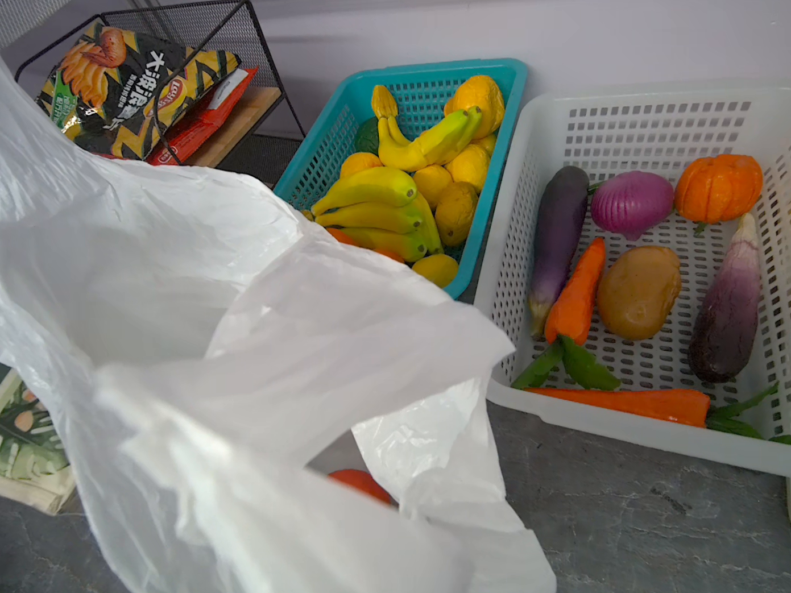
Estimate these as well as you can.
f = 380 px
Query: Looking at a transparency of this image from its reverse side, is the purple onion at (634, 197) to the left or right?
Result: Left
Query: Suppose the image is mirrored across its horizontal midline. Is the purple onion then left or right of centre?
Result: Right
